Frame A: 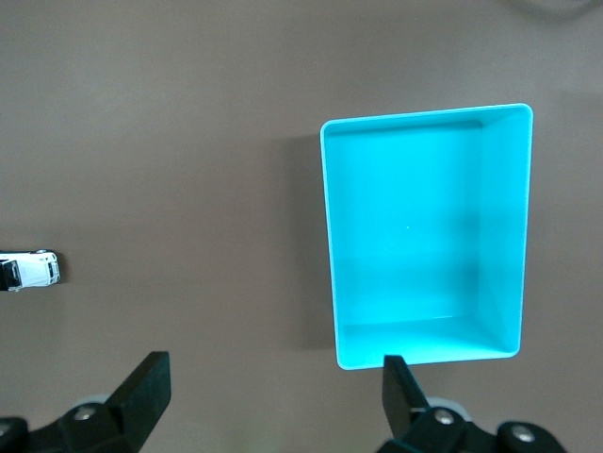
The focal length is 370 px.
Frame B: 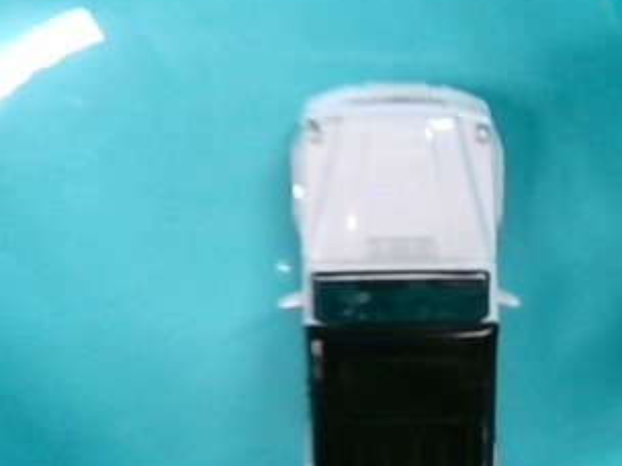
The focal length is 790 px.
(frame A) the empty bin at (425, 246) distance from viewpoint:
54.8 cm
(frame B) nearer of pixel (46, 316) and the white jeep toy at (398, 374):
the white jeep toy at (398, 374)
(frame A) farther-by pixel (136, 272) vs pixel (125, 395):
44.6 cm
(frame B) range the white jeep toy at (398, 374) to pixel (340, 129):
5.7 cm
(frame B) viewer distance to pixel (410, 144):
18.1 cm
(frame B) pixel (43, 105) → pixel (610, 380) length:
17.4 cm
